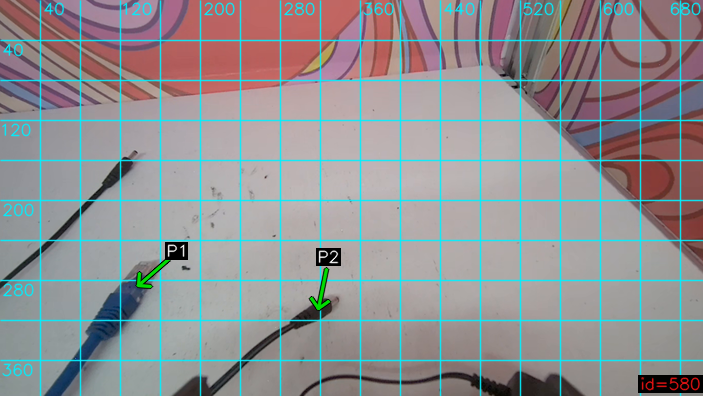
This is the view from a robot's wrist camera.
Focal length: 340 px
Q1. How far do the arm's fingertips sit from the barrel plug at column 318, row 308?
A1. 0.092 m

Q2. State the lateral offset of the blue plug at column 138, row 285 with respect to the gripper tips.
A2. 0.131 m left

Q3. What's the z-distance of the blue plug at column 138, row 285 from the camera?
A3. 0.197 m

